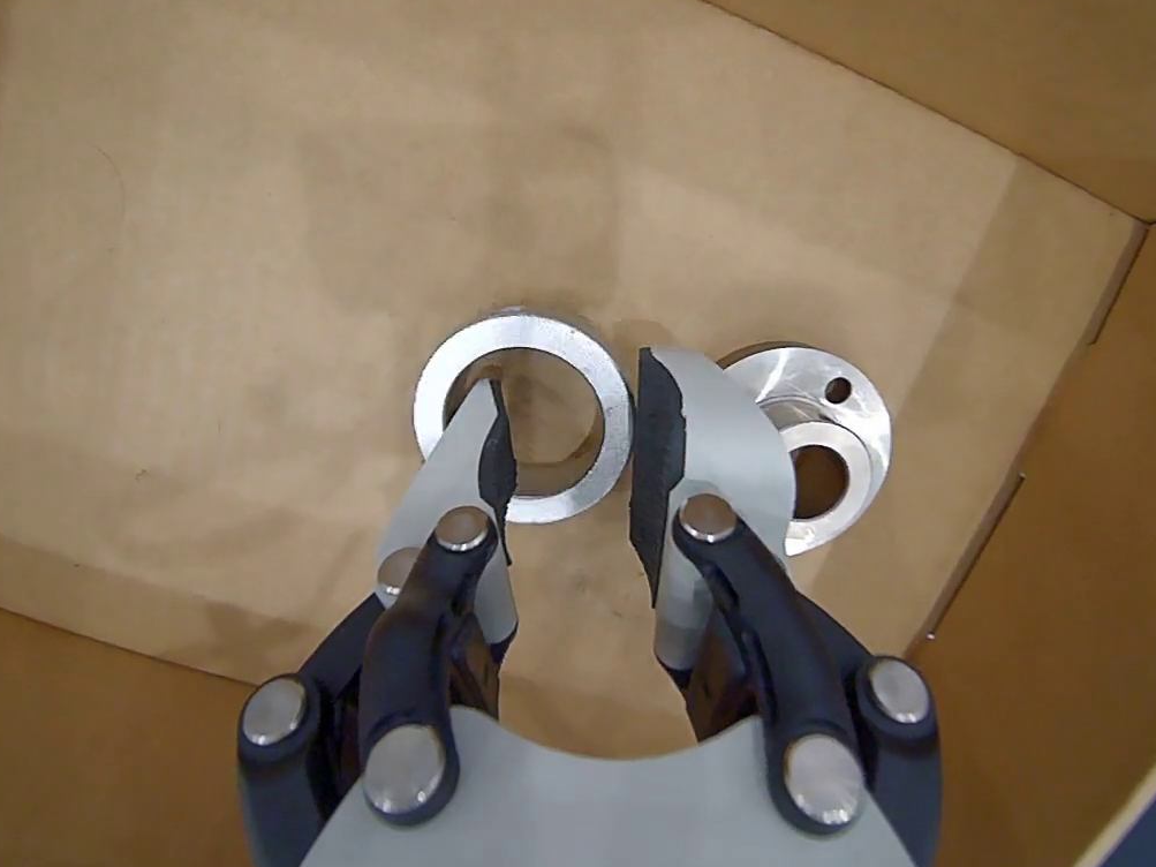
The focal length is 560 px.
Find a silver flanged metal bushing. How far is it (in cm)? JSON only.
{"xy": [830, 416], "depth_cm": 12.6}
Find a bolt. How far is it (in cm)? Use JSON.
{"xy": [708, 518], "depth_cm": 8.5}
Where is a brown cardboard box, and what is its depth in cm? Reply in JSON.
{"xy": [257, 108], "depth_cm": 11.8}
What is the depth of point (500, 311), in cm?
12.8
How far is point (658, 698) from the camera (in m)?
0.166
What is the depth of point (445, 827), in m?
0.053
